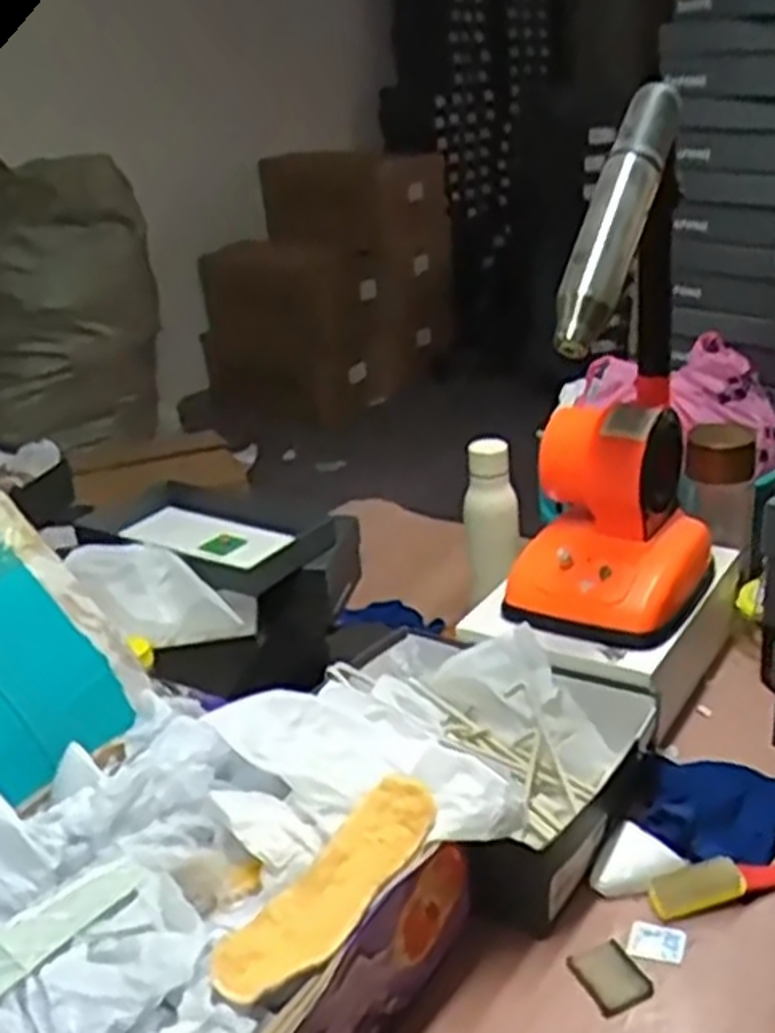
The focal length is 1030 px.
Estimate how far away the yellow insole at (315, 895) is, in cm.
71.8
